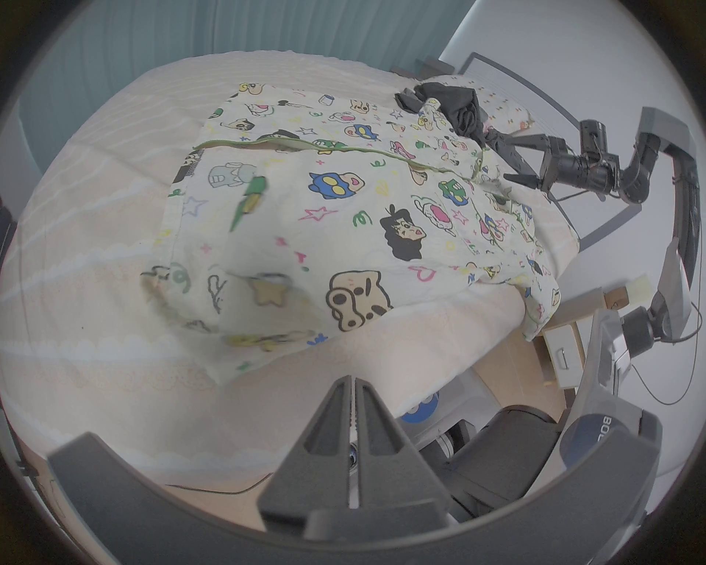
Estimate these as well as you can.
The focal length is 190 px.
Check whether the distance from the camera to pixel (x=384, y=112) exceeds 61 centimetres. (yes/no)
no

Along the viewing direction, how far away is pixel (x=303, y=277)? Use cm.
roughly 11.7 centimetres

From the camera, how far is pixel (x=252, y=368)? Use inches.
roughly 3.9 inches

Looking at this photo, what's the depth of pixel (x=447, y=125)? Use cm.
roughly 36.9 centimetres

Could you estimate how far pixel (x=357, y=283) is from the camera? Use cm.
roughly 12.5 centimetres

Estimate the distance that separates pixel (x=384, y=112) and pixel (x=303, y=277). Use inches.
roughly 15.8 inches

